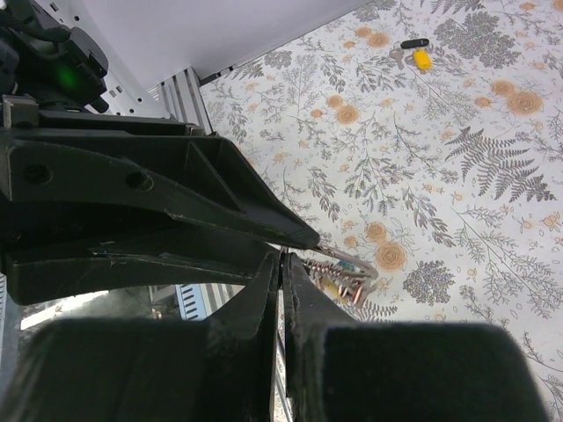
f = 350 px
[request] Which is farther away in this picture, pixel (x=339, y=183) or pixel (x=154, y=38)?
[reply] pixel (x=154, y=38)
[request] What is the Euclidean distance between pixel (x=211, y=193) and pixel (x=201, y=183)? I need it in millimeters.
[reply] 9
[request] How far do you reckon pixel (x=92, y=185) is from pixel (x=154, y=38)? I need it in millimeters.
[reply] 702
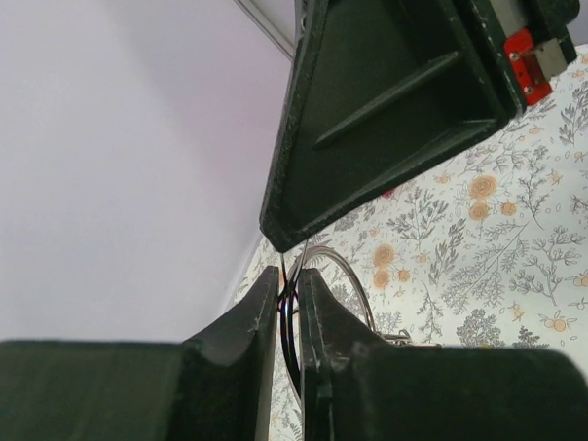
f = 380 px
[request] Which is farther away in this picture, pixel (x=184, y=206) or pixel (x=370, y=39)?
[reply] pixel (x=184, y=206)
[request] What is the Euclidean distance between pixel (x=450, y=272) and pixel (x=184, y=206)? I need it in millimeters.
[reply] 521
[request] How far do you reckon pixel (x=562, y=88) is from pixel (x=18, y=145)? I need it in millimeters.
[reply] 829
